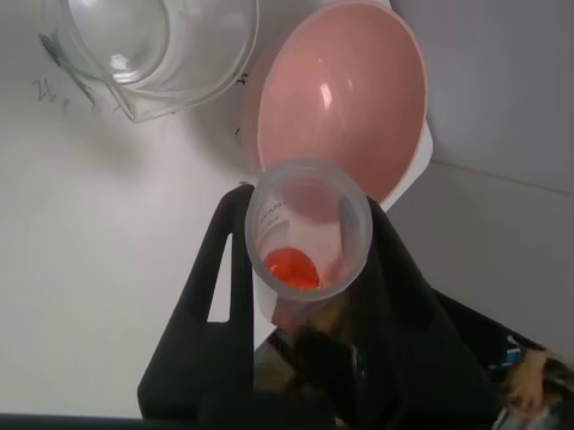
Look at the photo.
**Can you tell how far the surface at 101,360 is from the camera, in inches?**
11.5 in

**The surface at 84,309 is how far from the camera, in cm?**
27.2 cm

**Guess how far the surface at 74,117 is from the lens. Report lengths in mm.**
231 mm

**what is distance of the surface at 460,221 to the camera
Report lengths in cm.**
52.2 cm

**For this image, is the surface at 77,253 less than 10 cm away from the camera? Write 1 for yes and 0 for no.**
0

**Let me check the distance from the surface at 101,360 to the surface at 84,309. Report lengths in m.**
0.049 m

